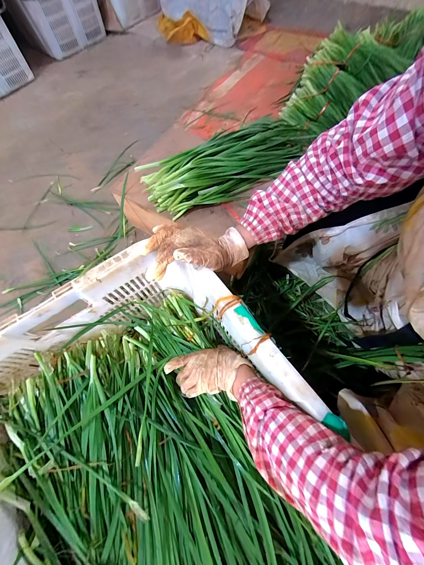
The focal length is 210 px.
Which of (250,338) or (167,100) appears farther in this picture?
(167,100)

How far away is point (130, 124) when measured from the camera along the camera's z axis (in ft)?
3.313

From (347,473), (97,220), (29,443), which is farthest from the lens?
(97,220)

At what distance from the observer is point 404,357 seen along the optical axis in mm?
342

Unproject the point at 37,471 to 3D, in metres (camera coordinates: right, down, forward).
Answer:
(-0.262, 0.285, 0.323)

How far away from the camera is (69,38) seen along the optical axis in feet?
3.973

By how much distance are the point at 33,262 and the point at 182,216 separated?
62.6 cm

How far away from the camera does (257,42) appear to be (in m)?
1.235

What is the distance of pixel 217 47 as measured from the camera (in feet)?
4.153

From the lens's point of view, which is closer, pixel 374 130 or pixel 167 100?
pixel 374 130

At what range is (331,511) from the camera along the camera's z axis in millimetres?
178

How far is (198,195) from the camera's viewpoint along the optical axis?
1.548 ft

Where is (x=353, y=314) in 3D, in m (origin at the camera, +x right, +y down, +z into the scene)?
(0.336, 0.076, 0.508)

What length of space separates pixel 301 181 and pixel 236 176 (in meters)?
0.194

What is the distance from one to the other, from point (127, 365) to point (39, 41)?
1883 millimetres

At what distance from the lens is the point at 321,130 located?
862 millimetres

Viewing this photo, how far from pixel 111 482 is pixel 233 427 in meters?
0.207

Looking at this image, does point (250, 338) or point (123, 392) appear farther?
point (123, 392)

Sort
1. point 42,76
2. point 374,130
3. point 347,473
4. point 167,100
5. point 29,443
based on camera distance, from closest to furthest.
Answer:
point 347,473, point 374,130, point 29,443, point 167,100, point 42,76

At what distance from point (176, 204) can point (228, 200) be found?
0.121m

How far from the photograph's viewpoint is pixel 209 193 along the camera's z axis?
46.4cm

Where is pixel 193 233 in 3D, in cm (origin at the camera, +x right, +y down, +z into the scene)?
(-2.8, -7.3, 32.3)

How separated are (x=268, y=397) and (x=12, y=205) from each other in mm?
1138
